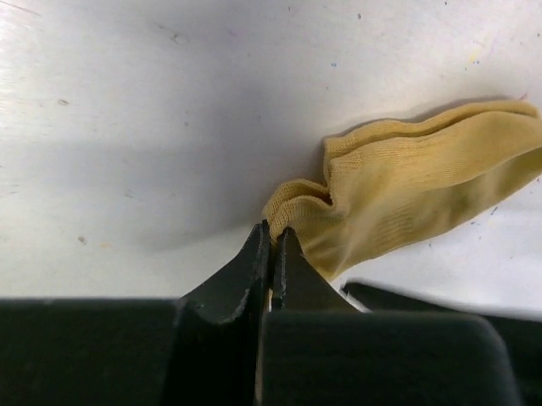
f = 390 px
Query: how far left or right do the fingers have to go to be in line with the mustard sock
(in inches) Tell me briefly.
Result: About 2.3 in right.
